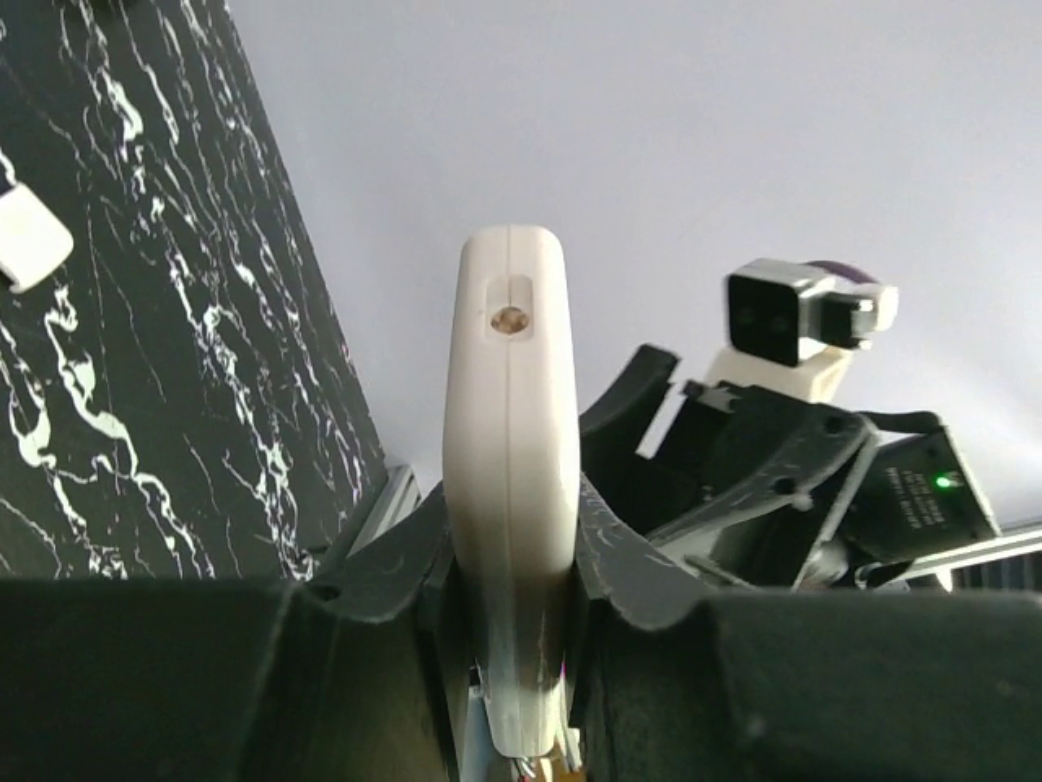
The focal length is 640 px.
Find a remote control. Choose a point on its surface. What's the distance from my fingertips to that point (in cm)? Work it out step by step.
Where the fingertips would meet: pixel (515, 479), depth: about 14.9 cm
Remote control: pixel (510, 424), depth: about 7.4 cm
Ahead = object depth - fingertip depth = 7.4 - 14.9 = -7.5 cm
Right of the fingertips: about 0.0 cm
Down from the fingertips: about -1.6 cm
Distance = sqrt(ahead^2 + right^2 + down^2) = sqrt((-7.5)^2 + 0.0^2 + (-1.6)^2) = 7.7 cm
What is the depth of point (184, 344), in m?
0.40
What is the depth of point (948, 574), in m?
0.86
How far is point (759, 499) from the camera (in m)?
0.23
